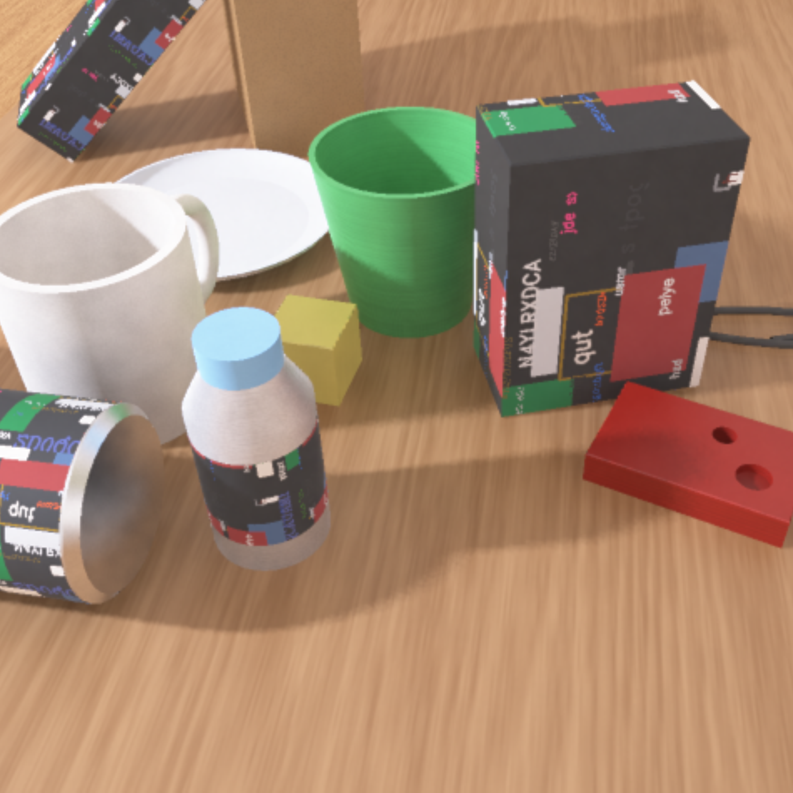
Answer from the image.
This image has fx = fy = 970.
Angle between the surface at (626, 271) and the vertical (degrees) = 0
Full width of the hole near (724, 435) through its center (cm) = 1
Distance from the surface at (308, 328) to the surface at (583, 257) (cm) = 13
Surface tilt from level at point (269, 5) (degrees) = 90
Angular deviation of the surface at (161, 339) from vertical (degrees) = 0
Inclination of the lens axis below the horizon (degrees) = 41
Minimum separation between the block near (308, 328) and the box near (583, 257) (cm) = 6
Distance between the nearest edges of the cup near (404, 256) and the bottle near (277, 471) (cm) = 10
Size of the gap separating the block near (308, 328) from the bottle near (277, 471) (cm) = 5
